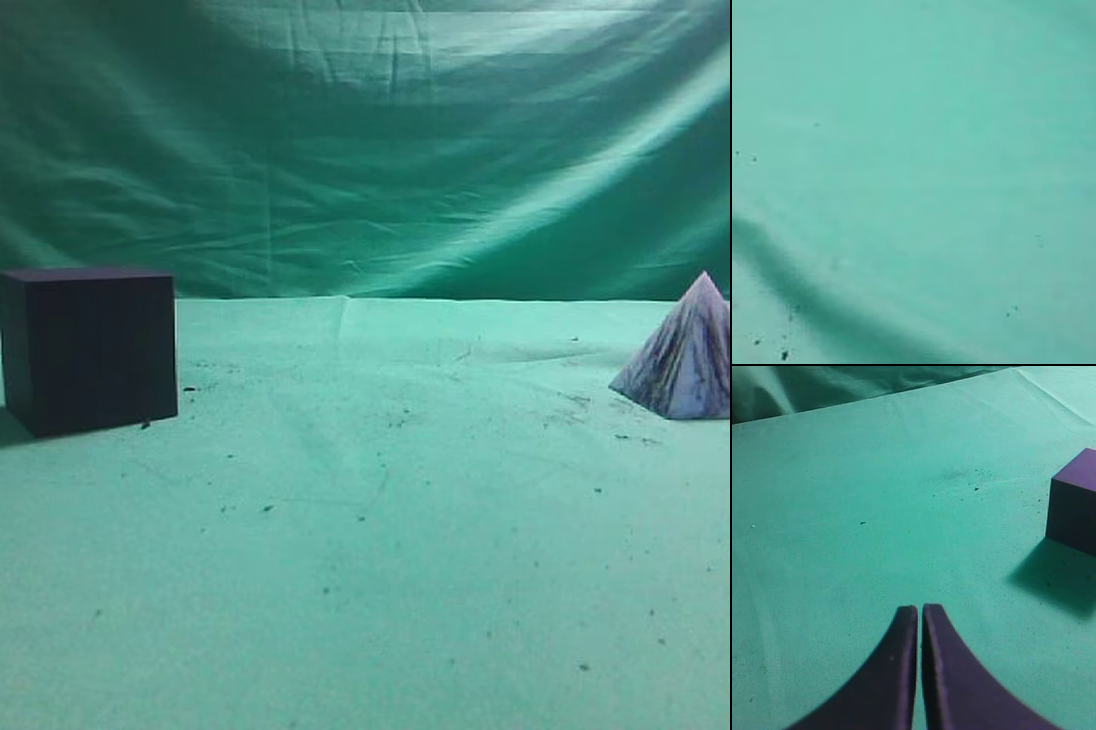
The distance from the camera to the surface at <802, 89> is 46.0cm.
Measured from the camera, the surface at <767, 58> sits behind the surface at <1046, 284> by 16.6cm.
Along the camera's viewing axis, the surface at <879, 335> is 30.9cm out.
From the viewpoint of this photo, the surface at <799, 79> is 46.9cm away.
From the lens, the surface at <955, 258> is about 34.1cm away.
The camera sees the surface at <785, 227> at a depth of 36.4cm.
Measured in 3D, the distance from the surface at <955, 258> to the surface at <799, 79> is 17.4cm.
